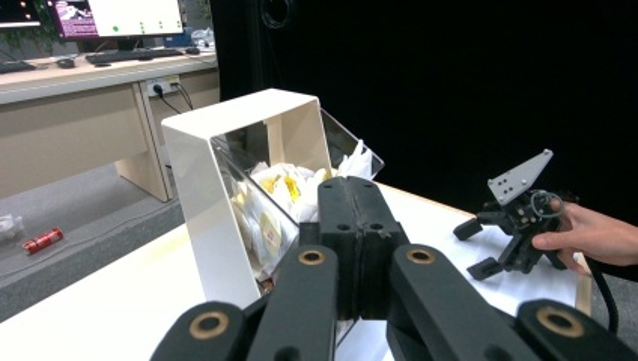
Is a desk in the frame? Write 1 for yes and 0 for no. 1
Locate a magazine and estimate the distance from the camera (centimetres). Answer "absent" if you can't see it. absent
